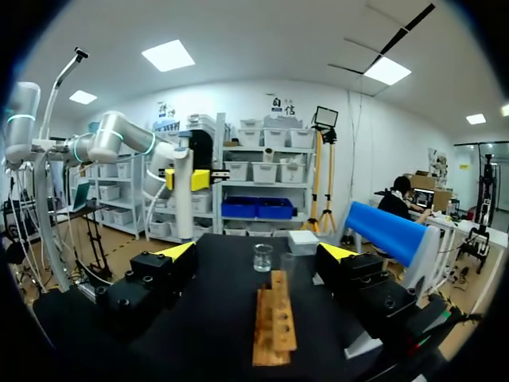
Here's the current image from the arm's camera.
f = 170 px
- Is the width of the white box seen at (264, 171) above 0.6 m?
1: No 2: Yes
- 1
